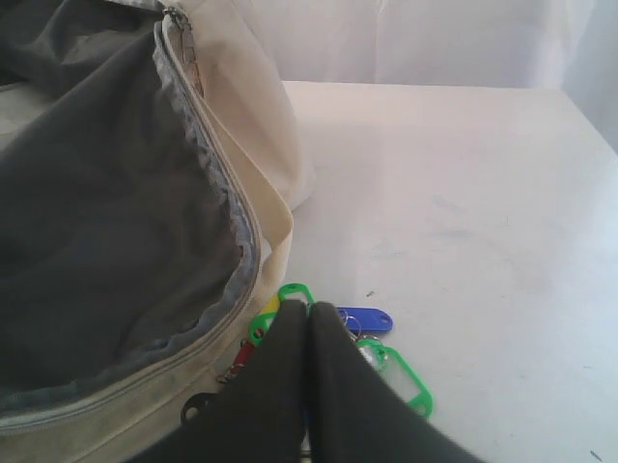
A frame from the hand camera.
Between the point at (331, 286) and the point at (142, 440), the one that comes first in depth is the point at (142, 440).
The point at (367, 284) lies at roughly 35cm from the camera.
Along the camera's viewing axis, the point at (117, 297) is 25cm out.
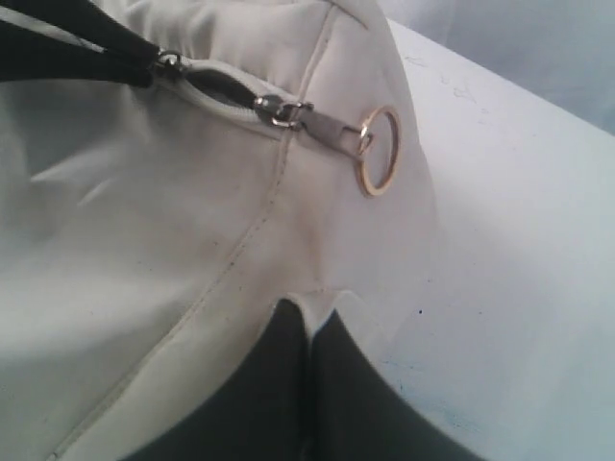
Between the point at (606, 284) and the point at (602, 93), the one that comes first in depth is the point at (606, 284).
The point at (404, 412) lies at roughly 7cm from the camera.
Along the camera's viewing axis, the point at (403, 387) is 30cm out.
